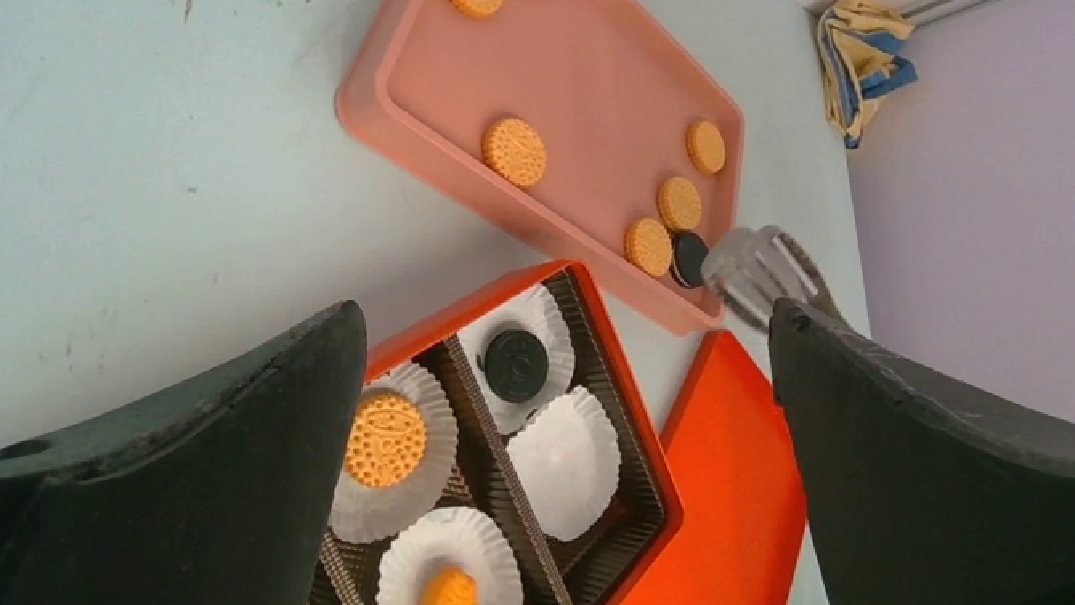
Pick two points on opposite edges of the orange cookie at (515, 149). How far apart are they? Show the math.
Real size ≈ 4.9 cm
Opposite edges: (488, 128), (543, 172)
Size in pixels = √((543 - 488)² + (172 - 128)²) = 70 px
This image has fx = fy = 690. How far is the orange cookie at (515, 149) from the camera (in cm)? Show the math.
Depth = focal length · real size / size in pixels = 690 · 4.9 / 70 = 48.3 cm
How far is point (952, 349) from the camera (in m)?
0.84
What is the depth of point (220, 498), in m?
0.09
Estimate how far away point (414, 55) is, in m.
0.43
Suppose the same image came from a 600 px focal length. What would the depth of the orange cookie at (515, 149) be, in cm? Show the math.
Depth = focal length · real size / size in pixels = 600 · 4.9 / 70 = 42.0 cm
